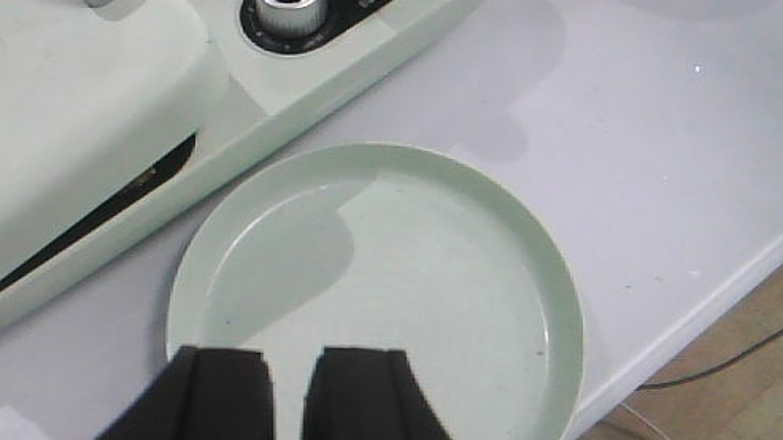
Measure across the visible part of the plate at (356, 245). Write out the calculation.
Physical size ≈ 18.5 cm
Edges: (169, 349), (580, 308)
Apparent size = sqrt((580 - 169)^2 + (349 - 308)^2) = 413 px
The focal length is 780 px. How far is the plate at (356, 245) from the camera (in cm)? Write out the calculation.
Depth = focal length * physical size / apparent size = 780 * 18.5 / 413 = 34.9 cm
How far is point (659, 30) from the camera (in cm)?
43.6
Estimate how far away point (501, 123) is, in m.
0.416
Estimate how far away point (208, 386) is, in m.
0.104
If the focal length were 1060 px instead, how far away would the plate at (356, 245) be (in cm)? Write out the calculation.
Depth = focal length * physical size / apparent size = 1060 * 18.5 / 413 = 47.5 cm
